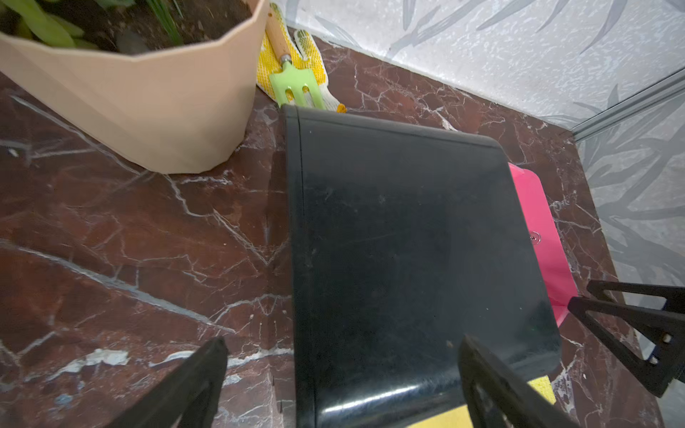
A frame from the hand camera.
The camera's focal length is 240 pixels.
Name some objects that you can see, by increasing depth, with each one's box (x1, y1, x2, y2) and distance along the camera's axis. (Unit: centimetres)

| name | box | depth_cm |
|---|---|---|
| beige plant pot | [0, 0, 269, 173] | 17.3 |
| pink plastic dustpan | [509, 164, 578, 326] | 29.4 |
| green garden fork | [266, 9, 326, 109] | 36.2 |
| yellow white glove | [257, 3, 346, 113] | 39.5 |

